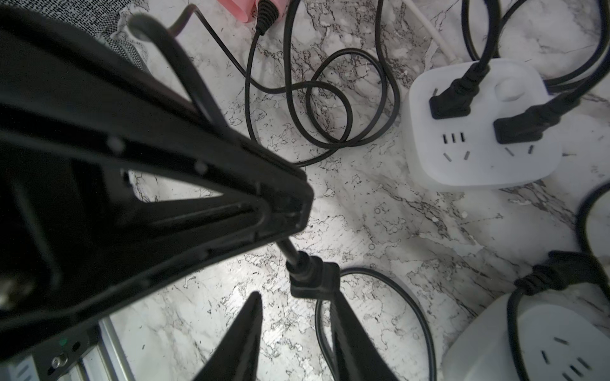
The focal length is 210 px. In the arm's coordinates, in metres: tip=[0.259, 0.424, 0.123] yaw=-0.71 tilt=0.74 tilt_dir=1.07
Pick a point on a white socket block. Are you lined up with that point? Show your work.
White socket block: at (458, 159)
Spot straight below the gripper: (319, 275)
Error right in the picture ≈ 0.113 m
Error up in the picture ≈ 0.086 m
Picture right, in the arm's axes = (cos(yaw), sin(yaw)) = (cos(-0.71), sin(-0.71)) = (0.758, -0.652)
Picture up, in the arm's axes = (-sin(yaw), cos(yaw)) = (0.652, 0.758)
Move = error right × picture right + error up × picture up = 0.113 × (0.758, -0.652) + 0.086 × (0.652, 0.758) = (0.142, -0.008) m
Goal = tip + move = (0.259, 0.424) + (0.142, -0.008) = (0.401, 0.416) m
Length of the move = √(0.142² + (-0.008)²) = 0.142 m
Lined up (within 0.02 m)? 0.142 ≥ 0.02, so no
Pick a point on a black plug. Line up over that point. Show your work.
Black plug: at (450, 105)
Spot straight below the gripper: (319, 275)
Error right in the picture ≈ 0.106 m
Error up in the picture ≈ 0.122 m
Picture right, in the arm's axes = (cos(yaw), sin(yaw)) = (cos(-0.71), sin(-0.71)) = (0.758, -0.652)
Picture up, in the arm's axes = (-sin(yaw), cos(yaw)) = (0.652, 0.758)
Move = error right × picture right + error up × picture up = 0.106 × (0.758, -0.652) + 0.122 × (0.652, 0.758) = (0.160, 0.023) m
Goal = tip + move = (0.259, 0.424) + (0.160, 0.023) = (0.419, 0.447) m
Length of the move = √(0.160² + 0.023²) = 0.162 m
Lined up before the move (within 0.02 m)? 0.162 ≥ 0.02, so no
